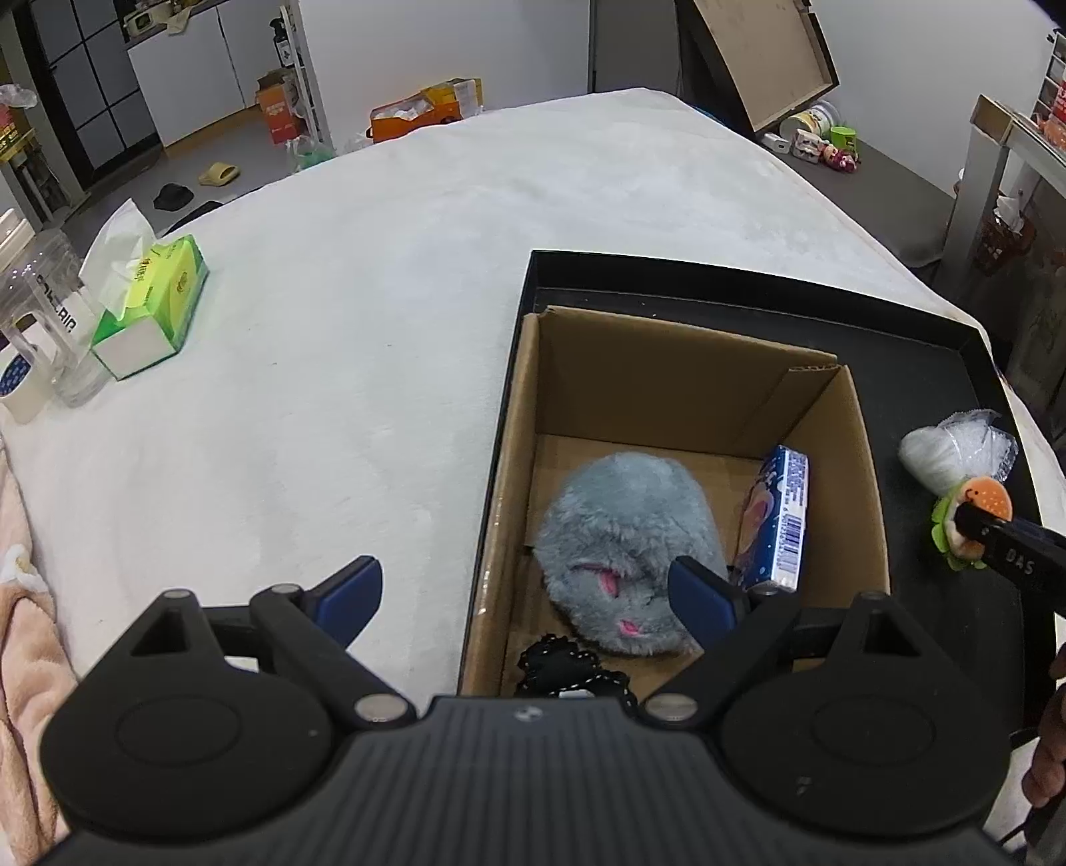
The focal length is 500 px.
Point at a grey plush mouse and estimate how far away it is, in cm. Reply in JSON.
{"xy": [631, 512], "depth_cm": 17.7}
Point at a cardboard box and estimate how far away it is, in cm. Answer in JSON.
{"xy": [597, 383], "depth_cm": 23.3}
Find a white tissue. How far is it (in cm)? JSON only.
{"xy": [124, 242], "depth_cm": 33.2}
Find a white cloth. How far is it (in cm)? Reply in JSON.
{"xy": [320, 425], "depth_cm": 30.9}
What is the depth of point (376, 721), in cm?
5.6
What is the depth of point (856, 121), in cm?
66.0
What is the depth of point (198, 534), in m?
0.269
